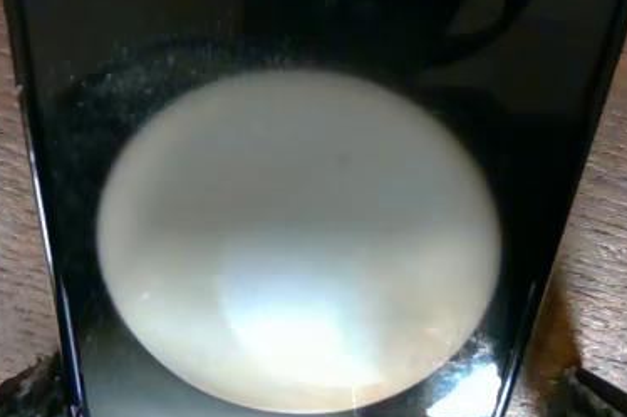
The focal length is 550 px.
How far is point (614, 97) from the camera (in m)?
0.076
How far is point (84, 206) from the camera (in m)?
0.075
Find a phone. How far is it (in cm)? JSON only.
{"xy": [419, 15], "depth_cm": 6.5}
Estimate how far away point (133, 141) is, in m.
0.070
